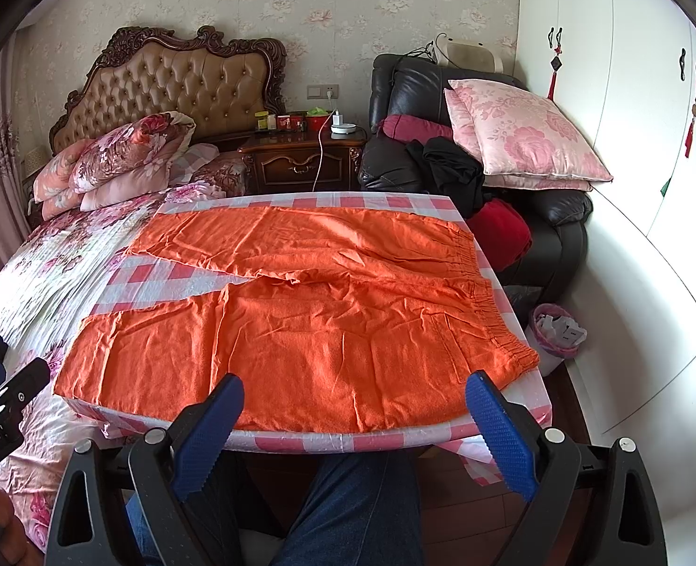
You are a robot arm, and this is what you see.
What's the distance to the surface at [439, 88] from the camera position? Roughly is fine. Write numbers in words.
One hundred centimetres.

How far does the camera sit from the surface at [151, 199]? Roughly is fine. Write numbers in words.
One hundred seven centimetres.

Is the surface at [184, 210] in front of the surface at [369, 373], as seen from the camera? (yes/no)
No.

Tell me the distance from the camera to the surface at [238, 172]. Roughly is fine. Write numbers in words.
One hundred twenty-six centimetres.

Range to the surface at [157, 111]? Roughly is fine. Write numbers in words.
One hundred twenty-eight centimetres.

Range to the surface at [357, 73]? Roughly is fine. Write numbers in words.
One hundred twenty-eight centimetres.

